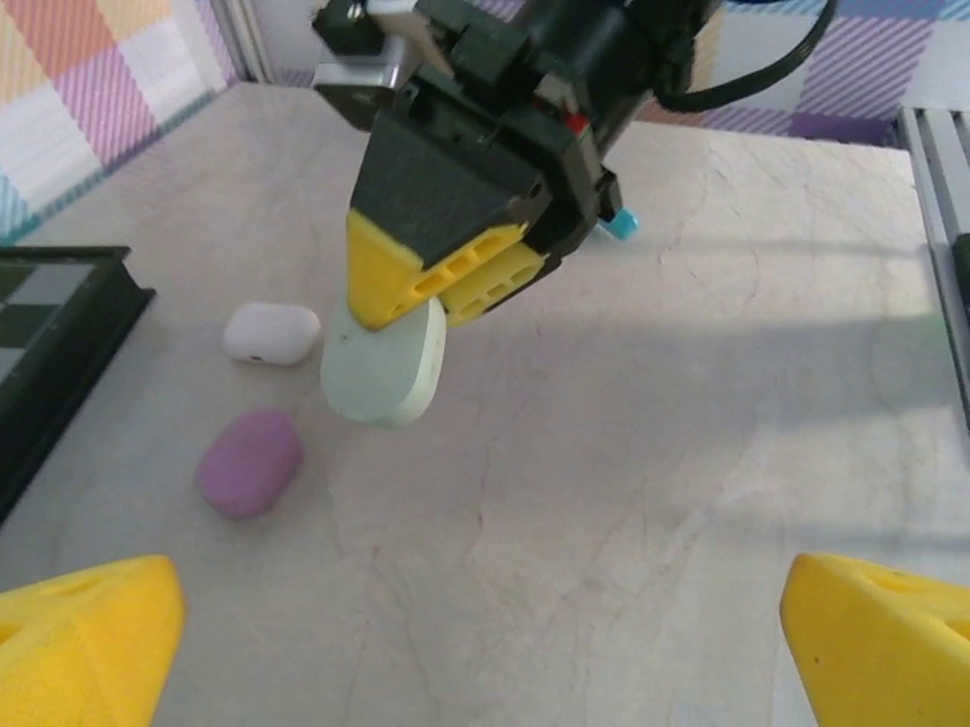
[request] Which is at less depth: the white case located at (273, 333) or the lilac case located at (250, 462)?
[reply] lilac case
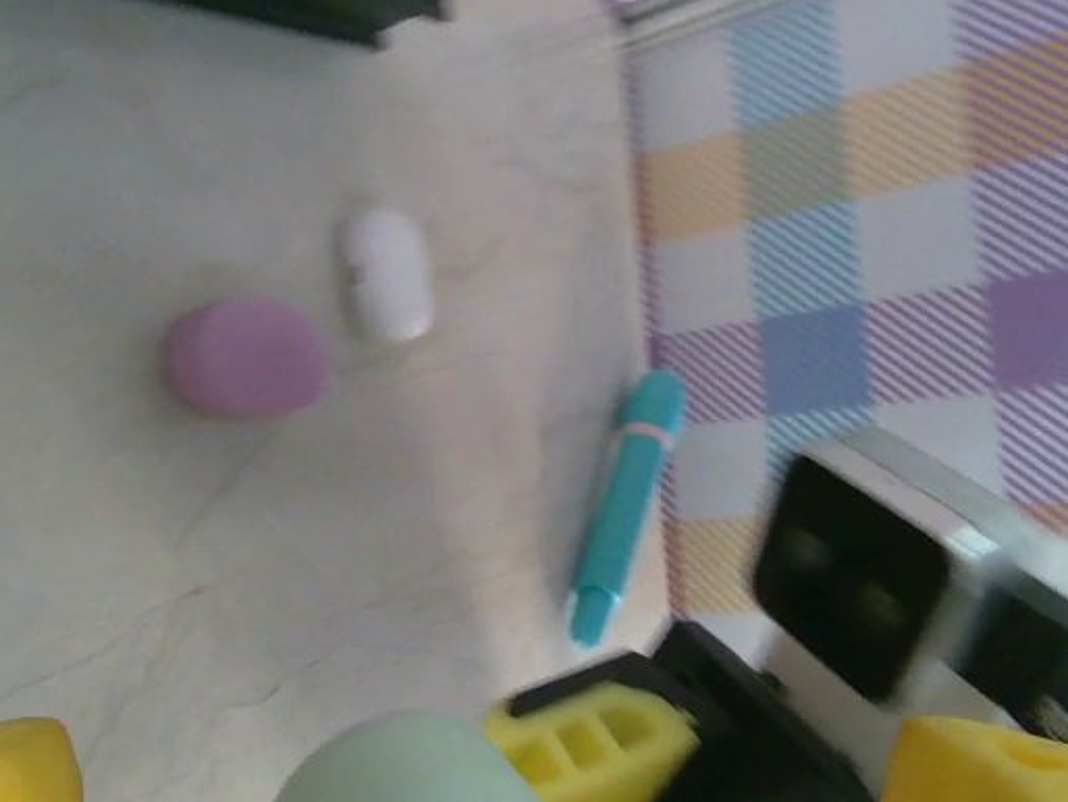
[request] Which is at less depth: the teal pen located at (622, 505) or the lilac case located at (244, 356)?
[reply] lilac case
